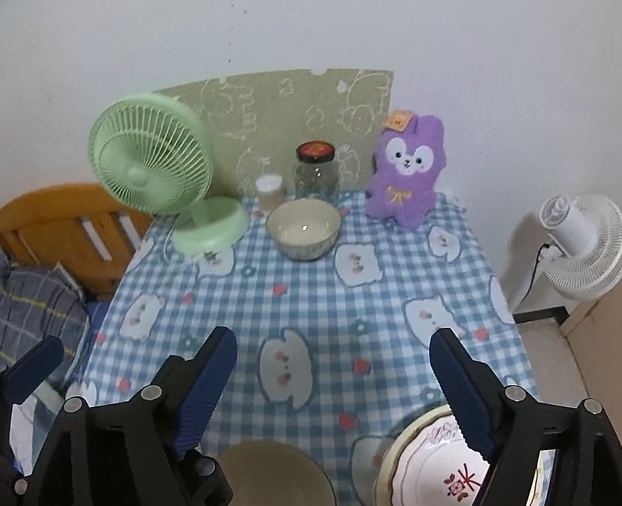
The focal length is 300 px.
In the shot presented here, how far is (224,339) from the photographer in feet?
0.340

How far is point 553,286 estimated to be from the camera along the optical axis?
583 millimetres

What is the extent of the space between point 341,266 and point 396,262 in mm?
95

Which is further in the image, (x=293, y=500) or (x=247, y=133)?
(x=247, y=133)

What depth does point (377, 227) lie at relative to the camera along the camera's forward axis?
0.571 meters

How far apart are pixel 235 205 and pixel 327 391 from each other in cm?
42.1

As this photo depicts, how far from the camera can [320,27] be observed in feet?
1.354

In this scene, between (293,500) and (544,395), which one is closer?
(293,500)

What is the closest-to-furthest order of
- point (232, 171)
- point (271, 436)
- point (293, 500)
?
point (293, 500) < point (271, 436) < point (232, 171)

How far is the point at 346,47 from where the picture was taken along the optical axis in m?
0.439

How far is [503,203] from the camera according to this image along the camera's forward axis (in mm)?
664

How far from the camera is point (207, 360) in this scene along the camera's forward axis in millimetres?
90

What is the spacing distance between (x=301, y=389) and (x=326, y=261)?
0.760 feet

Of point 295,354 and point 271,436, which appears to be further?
point 295,354

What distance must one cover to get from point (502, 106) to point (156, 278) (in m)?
0.785

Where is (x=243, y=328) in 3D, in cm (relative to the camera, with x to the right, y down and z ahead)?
(-10.2, 11.3, 43.0)

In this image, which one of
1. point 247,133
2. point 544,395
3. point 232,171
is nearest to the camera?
point 247,133

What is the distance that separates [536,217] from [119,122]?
997 mm

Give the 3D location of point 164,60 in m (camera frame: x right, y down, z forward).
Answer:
(-0.290, -0.367, 0.438)

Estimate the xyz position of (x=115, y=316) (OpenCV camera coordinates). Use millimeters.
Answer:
(-356, 114, 449)

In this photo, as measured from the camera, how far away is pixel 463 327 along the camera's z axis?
0.403 metres

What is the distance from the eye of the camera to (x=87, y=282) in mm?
862

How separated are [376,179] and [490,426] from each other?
0.534m
